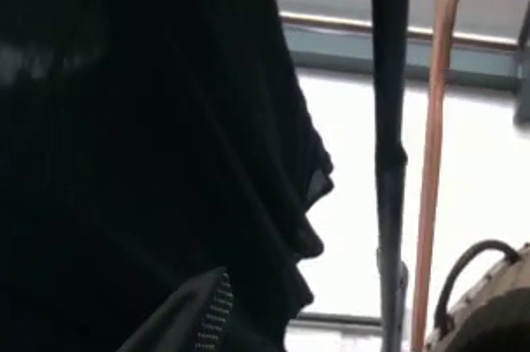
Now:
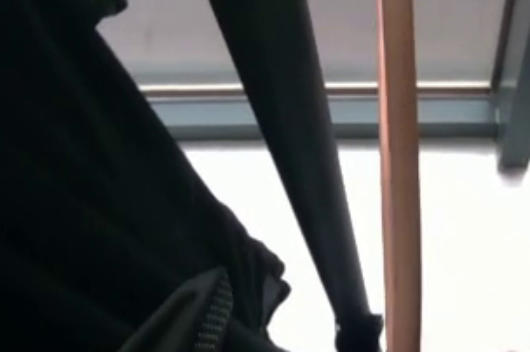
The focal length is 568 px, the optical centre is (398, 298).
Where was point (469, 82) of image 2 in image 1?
[499, 38]
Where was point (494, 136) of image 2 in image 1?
[514, 91]
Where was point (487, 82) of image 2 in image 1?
[514, 40]
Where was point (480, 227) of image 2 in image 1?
[490, 172]
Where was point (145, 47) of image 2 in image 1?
out of view
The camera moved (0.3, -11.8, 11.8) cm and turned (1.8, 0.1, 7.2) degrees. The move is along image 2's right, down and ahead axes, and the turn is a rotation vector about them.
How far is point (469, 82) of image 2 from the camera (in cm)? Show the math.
Match in image 1: (499, 38)
Lens distortion: small
With the camera's turn undone = (499, 38) rotated by (-1.8, -0.1, -7.2) degrees = (465, 49)
Disparity in y = 49 − 82 = -33 px
Pixels from centre = 49 − 298 = -249 px
Depth = (focal length × move down − pixels from centre × move ahead) / disparity = (568 × (-11.8) − (-249) × 11.8) / (-33) = (-6702.4 − (-2938.2)) / (-33) = -3764.2 / (-33) = 114.1 cm
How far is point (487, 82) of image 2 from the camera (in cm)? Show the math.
Match in image 1: (514, 40)
Lens distortion: small
With the camera's turn undone = (514, 40) rotated by (-1.8, -0.1, -7.2) degrees = (480, 49)
Disparity in y = 49 − 82 = -33 px
Pixels from centre = 49 − 298 = -249 px
Depth = (focal length × move down − pixels from centre × move ahead) / disparity = (568 × (-11.8) − (-249) × 11.8) / (-33) = (-6702.4 − (-2938.2)) / (-33) = -3764.2 / (-33) = 114.1 cm
